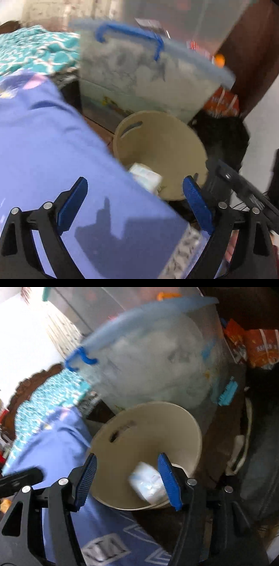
Depth order question: does the surface at (76,472) come after the bin @ (170,409) going away from the camera?

No.

which is deeper the surface at (216,450) or the surface at (170,493)
Reply in plain English.

The surface at (216,450) is further.

please estimate depth for the surface at (104,525)
A rough figure will do. Reply in plain English.

13cm from the camera.

